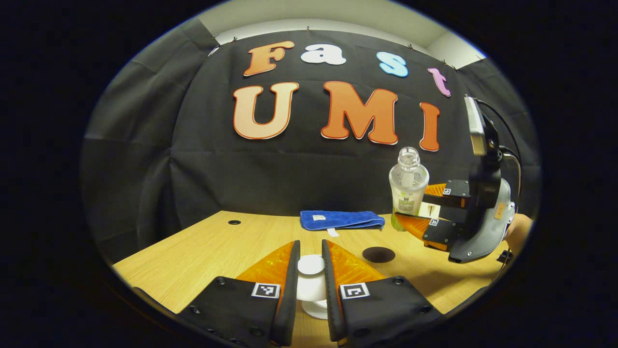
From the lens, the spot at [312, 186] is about 68.4cm away.
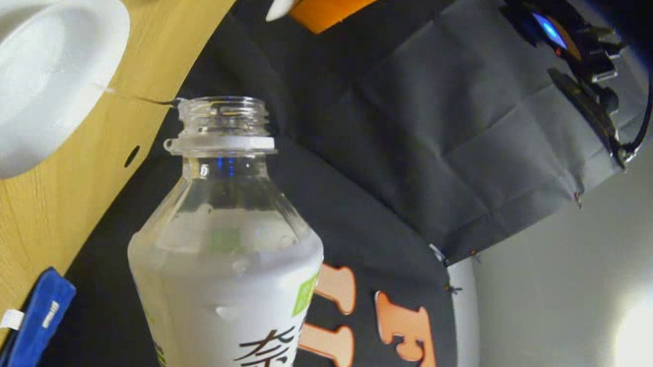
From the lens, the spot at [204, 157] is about 8.1cm away.
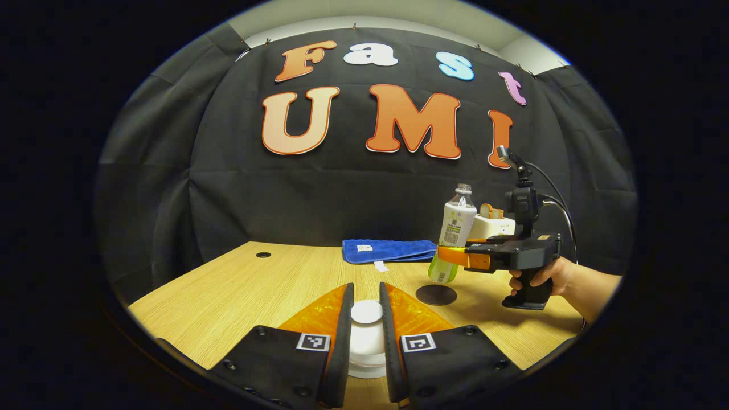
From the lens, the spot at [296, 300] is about 32.1cm away.
